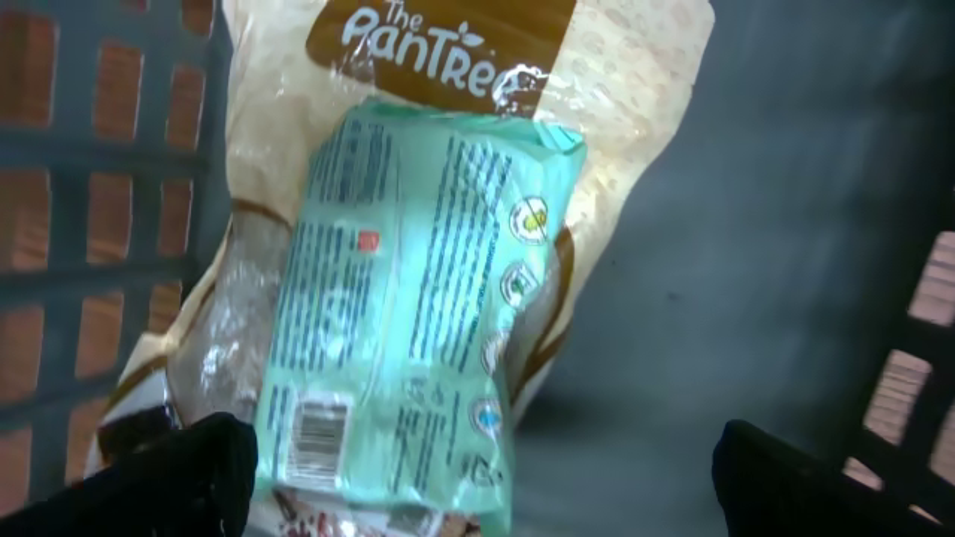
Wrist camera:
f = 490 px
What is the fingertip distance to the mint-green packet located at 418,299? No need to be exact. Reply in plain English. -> I'd put it at 0.05 m.
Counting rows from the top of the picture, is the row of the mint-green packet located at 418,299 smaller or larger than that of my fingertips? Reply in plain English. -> The row number is smaller for the mint-green packet located at 418,299.
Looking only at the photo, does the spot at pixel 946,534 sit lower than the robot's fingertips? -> Yes.
